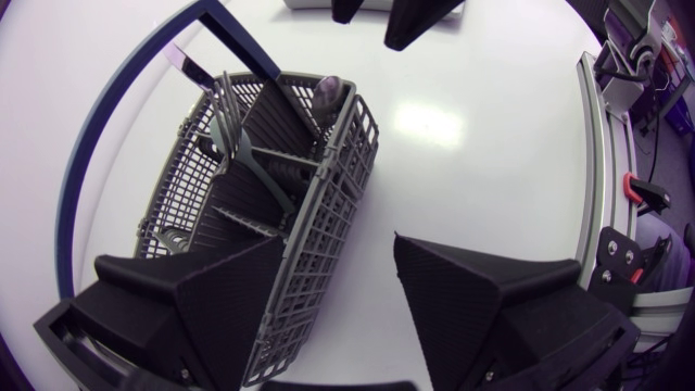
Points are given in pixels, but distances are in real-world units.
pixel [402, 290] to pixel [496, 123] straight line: 21 cm.
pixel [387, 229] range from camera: 23 cm.
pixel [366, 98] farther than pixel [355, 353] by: 10 cm.
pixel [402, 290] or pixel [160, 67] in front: Pixel [402, 290].
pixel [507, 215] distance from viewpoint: 20 cm.
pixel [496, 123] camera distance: 23 cm.
